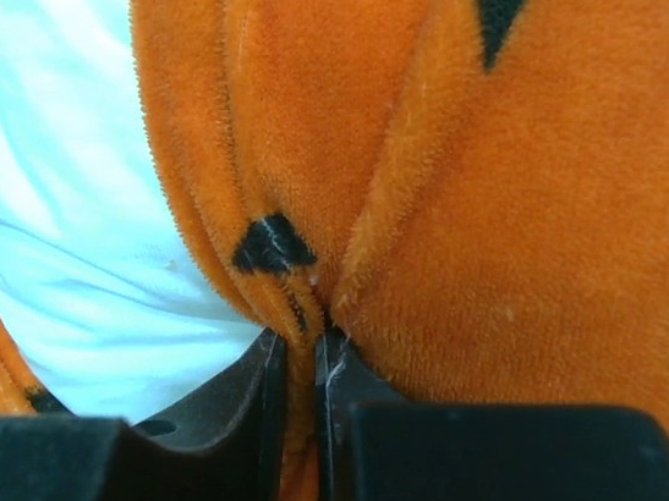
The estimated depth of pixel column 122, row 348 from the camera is 0.15 m.
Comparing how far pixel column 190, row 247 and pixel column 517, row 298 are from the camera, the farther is pixel column 190, row 247.
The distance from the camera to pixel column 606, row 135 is 0.09 m.
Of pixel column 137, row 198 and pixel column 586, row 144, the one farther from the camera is pixel column 137, row 198.
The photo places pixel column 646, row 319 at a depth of 0.09 m.
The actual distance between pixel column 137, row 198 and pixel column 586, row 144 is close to 0.10 m.
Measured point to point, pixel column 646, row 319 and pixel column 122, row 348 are 0.13 m apart.
